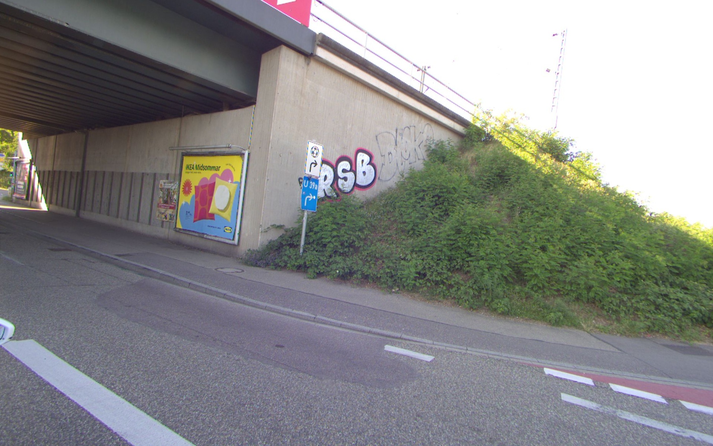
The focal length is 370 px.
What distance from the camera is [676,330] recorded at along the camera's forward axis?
749cm

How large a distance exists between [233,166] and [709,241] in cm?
1338

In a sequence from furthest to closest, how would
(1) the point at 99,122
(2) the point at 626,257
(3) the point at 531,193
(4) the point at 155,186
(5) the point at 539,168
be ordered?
1. (1) the point at 99,122
2. (4) the point at 155,186
3. (5) the point at 539,168
4. (3) the point at 531,193
5. (2) the point at 626,257

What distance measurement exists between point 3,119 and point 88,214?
10011 millimetres

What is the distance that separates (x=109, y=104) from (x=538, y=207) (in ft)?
54.0

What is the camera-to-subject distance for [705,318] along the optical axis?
26.4 ft

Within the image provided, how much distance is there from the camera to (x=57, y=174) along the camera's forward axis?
867 inches

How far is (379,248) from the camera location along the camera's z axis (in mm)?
9193

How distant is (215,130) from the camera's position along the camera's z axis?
12.2 metres

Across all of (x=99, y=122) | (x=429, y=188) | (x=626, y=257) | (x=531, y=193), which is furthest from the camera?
(x=99, y=122)

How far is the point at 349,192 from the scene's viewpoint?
503 inches

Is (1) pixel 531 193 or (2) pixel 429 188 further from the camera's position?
(2) pixel 429 188

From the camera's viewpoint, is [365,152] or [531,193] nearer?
[531,193]

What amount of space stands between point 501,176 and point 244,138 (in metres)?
8.77

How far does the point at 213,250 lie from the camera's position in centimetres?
1185

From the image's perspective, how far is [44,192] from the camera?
2340 cm

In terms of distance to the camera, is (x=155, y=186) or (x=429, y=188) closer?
(x=429, y=188)

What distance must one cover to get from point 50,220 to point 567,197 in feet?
70.8

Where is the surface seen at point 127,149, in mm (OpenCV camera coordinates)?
(-10317, -3573, 16412)

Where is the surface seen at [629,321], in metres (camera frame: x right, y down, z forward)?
(5.53, 1.73, 7.46)

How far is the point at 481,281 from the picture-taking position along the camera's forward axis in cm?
819

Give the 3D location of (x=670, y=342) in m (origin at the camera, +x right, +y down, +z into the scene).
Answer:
(6.18, 2.08, 7.26)

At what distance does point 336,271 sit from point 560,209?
20.2ft
